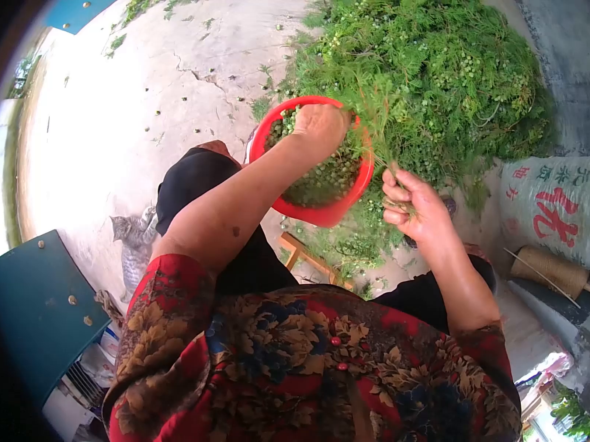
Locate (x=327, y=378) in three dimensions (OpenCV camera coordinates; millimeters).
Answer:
(24, 148, 175)

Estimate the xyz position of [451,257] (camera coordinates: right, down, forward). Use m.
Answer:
(0.217, 0.053, 0.261)

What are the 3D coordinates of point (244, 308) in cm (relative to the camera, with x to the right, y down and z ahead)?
(-5.9, 9.8, 23.9)

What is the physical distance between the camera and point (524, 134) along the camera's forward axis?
1.682 ft

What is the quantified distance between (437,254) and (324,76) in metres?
0.62

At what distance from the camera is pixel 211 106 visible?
70.5 cm

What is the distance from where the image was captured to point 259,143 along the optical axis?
1.618 ft

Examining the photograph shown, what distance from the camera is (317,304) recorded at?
0.838ft

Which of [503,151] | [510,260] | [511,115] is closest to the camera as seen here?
[511,115]

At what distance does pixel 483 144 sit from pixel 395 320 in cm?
87.3

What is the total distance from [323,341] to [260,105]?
28.13 inches

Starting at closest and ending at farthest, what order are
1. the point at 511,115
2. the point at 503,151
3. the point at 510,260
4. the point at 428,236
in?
the point at 428,236
the point at 511,115
the point at 503,151
the point at 510,260

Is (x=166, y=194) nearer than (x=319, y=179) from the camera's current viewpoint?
Yes

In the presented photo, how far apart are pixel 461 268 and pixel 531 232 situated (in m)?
0.66

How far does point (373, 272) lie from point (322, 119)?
656 millimetres

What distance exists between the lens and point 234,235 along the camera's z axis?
25.3cm

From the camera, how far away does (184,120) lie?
28.43 inches

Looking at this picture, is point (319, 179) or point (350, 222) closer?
point (319, 179)

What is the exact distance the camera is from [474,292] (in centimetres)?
24.5

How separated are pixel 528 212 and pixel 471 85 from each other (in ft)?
1.64

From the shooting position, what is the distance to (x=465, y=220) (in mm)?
748

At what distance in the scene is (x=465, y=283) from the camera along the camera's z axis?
0.25 metres
